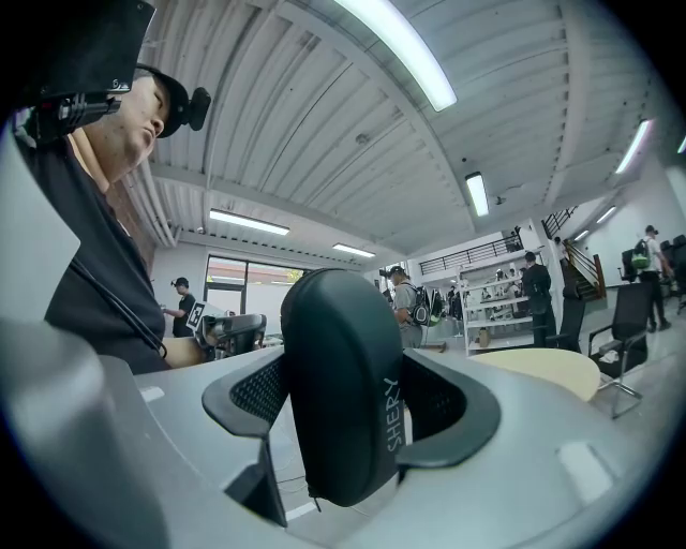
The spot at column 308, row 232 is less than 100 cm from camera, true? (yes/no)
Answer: no
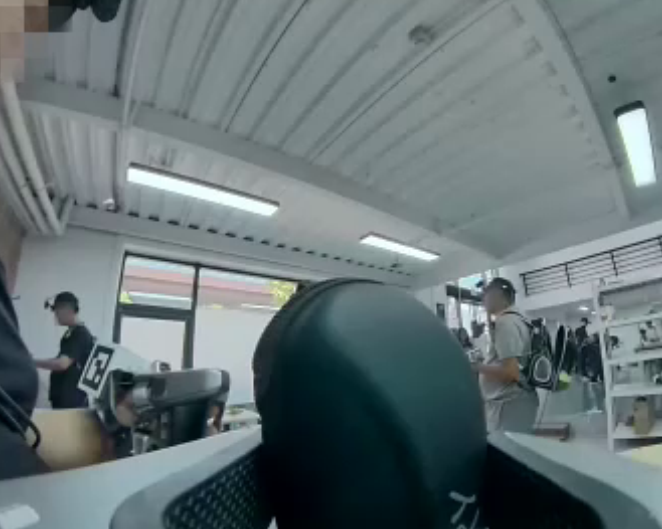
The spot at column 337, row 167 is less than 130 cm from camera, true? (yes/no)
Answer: no
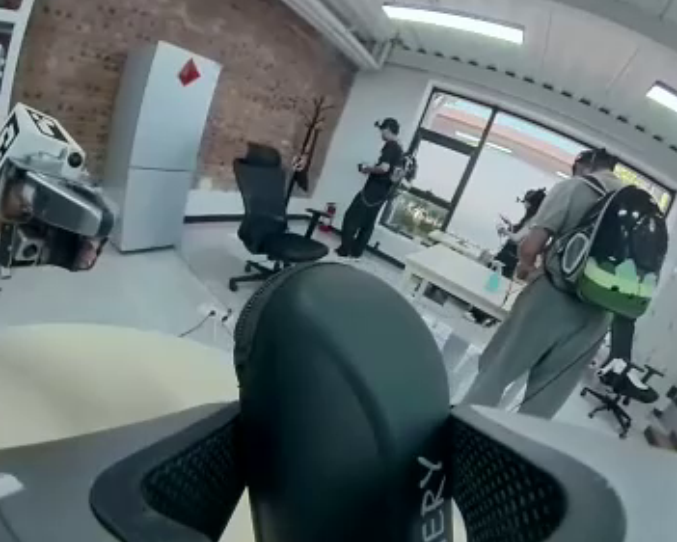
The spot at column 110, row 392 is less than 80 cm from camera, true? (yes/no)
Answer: yes
